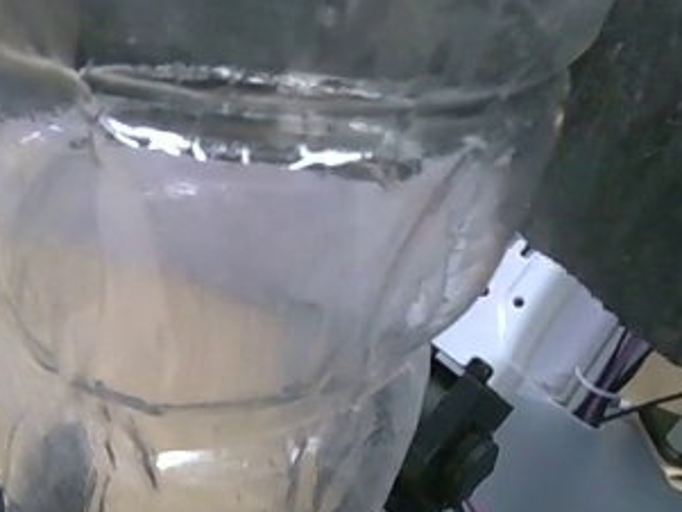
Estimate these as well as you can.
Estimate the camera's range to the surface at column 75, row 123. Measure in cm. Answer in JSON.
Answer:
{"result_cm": 7.4}
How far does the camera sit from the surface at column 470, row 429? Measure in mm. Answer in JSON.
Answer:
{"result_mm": 459}
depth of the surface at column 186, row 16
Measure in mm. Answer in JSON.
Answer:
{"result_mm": 72}
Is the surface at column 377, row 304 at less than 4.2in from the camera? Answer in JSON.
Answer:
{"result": true}
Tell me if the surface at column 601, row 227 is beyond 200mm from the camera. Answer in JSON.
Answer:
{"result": false}
